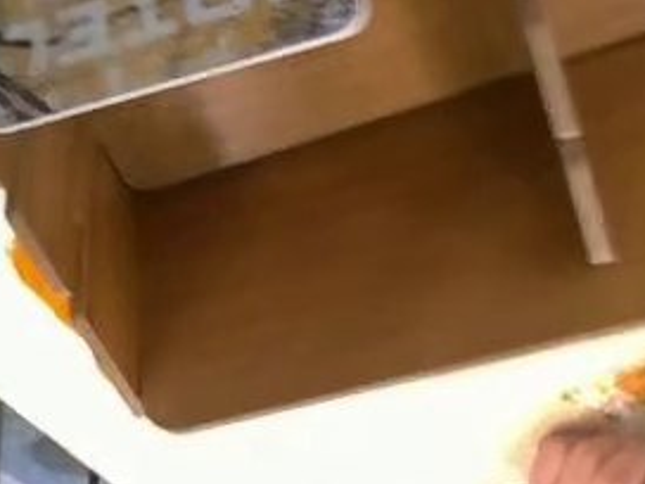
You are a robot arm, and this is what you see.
Measure how much further back the spot at pixel (x=572, y=399) is relative to the spot at pixel (x=401, y=293). (Unit: cm) Return JSON. Answer: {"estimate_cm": 31.4}
I'd like to know the distance between the spot at pixel (x=342, y=316) and the spot at pixel (x=608, y=122). (Unit: cm) Return JSON. Answer: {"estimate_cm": 7.1}
What depth does the camera see the spot at pixel (x=278, y=84) at, in cm? Return JSON. Answer: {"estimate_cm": 23.4}
Is the spot at pixel (x=608, y=122) at a shallower depth than the spot at pixel (x=477, y=395)? Return JSON. Answer: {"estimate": true}
Give me the depth of the spot at pixel (x=411, y=321). (Unit: cm) Return JSON. Answer: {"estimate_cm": 22.4}
what is distance of the spot at pixel (x=342, y=316) to the camera
(Unit: cm) Return JSON. Answer: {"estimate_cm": 22.9}
Compute the norm of the vector from the spot at pixel (x=411, y=321) to the spot at pixel (x=572, y=399). (Unit: cm) Return JSON. Answer: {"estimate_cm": 34.3}
